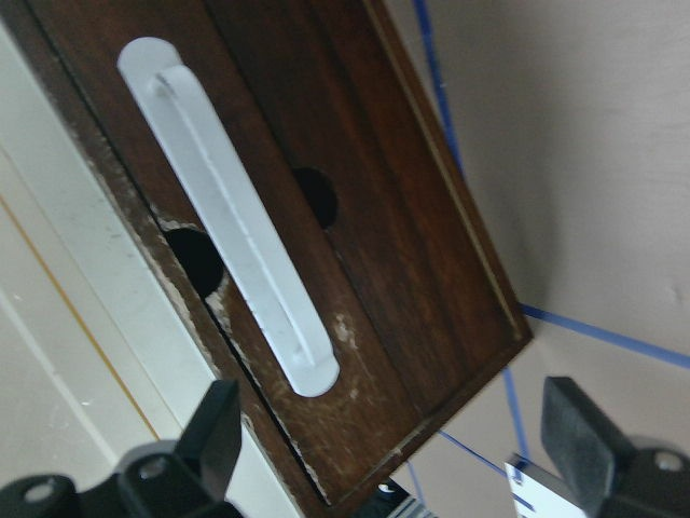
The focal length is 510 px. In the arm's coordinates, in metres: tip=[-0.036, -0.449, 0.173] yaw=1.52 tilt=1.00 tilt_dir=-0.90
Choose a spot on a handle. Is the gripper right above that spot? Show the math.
Handle: at (176, 107)
Where the gripper would land: (672, 160)
Gap right in the picture ≈ -0.157 m
Gap up in the picture ≈ 0.026 m
Picture right, in the arm's axes = (cos(yaw), sin(yaw)) = (cos(1.52), sin(1.52)) = (0.051, 0.999)
Picture up, in the arm's axes = (-sin(yaw), cos(yaw)) = (-0.999, 0.051)
Move = gap right × picture right + gap up × picture up = -0.157 × (0.051, 0.999) + 0.026 × (-0.999, 0.051) = (-0.034, -0.156) m
Target = tip + move = (-0.036, -0.449) + (-0.034, -0.156) = (-0.070, -0.605) m
Length of the move = √((-0.034)² + (-0.156)²) = 0.160 m
Lined up (within 0.02 m)? 0.160 ≥ 0.02, so no
